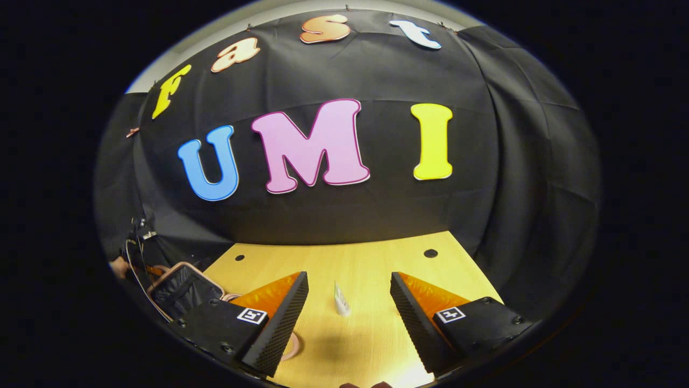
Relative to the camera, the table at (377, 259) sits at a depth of 60.8 cm.
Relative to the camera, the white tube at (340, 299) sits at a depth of 33.2 cm.
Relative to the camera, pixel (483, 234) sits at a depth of 69.6 cm.
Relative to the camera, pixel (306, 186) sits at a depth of 57.5 cm.
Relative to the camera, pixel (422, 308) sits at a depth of 7.6 cm.
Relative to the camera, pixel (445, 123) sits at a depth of 49.4 cm.
